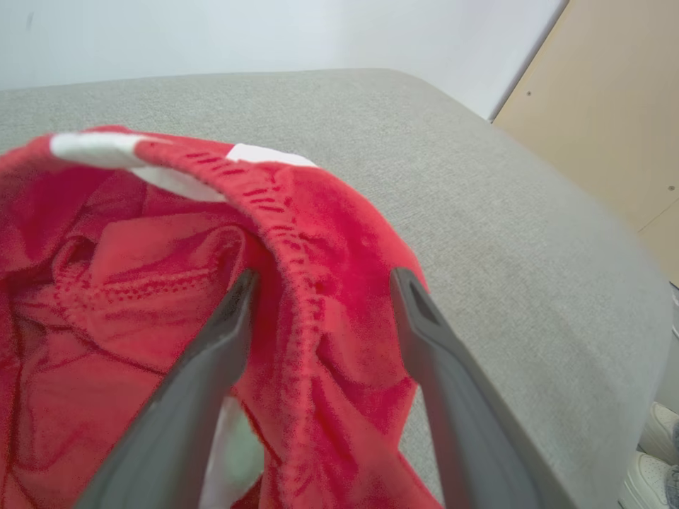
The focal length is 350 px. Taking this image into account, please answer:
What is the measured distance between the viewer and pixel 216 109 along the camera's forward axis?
28.1 centimetres

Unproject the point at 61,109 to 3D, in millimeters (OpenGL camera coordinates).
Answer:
(-190, 100, -220)

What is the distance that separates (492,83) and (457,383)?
1201mm

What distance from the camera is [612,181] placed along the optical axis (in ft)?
3.203

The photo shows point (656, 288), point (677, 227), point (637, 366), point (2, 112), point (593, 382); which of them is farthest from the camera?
point (677, 227)

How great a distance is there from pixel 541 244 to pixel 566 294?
5.4 cm

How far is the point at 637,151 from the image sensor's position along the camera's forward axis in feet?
2.946

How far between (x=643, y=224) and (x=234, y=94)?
113.2 centimetres

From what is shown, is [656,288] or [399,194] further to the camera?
[656,288]

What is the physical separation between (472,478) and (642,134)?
45.37 inches

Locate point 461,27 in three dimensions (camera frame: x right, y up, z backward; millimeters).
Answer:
(275, 513, -792)

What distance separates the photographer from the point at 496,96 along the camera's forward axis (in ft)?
3.662

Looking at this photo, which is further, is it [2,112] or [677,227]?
[677,227]

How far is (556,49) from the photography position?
1009mm

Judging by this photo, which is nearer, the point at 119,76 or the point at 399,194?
the point at 399,194

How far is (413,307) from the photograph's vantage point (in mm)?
90

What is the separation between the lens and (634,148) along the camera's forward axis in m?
0.901

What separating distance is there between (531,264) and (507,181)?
128 millimetres

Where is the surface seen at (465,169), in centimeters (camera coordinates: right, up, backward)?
(13.0, 8.9, -36.4)

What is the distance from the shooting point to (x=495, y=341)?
0.740 ft

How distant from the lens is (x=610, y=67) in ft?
2.962

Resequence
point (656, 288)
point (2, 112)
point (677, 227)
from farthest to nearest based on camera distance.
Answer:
1. point (677, 227)
2. point (656, 288)
3. point (2, 112)

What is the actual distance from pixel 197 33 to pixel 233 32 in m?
0.054
